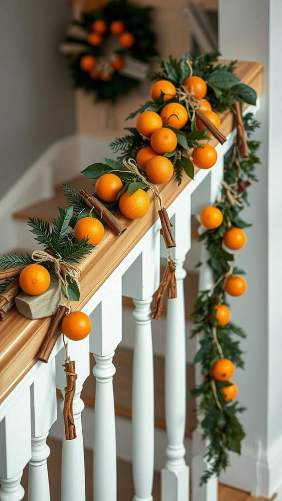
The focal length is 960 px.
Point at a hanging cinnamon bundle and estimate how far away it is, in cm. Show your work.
Position in the image: (69, 398)
Opposite edges: (68, 356), (68, 439)
Size in pixels = 439 - 356 = 83 px
True size ~ 16.8 cm
Distance = focal length * true size / size in pixels = 960 * 16.8 / 83 = 194.3 cm
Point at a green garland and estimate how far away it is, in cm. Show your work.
Position in the image: (204, 316)
Opposite edges: (204, 482), (245, 116)
Size in pixels = sqrt((245 - 204)**2 + (482 - 116)**2) = 368 px
True size ~ 105.2 cm
Distance = focal length * true size / size in pixels = 960 * 105.2 / 368 = 274.4 cm
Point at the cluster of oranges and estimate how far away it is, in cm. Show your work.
Position in the image: (167, 135)
Opposite edges: (154, 182), (192, 76)
Size in pixels = sqrt((192 - 154)**2 + (182 - 76)**2) = 113 px
True size ~ 26.5 cm
Distance = focal length * true size / size in pixels = 960 * 26.5 / 113 = 225.1 cm
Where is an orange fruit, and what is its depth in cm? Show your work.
Position in the image: (76, 326)
Opposite edges: (62, 332), (89, 319)
Size in pixels = sqrt((89 - 62)**2 + (332 - 319)**2) = 30 px
True size ~ 6.0 cm
Distance = focal length * true size / size in pixels = 960 * 6.0 / 30 = 192.0 cm
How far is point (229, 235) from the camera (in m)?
2.60
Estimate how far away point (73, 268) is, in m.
1.97
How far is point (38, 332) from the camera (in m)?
1.91
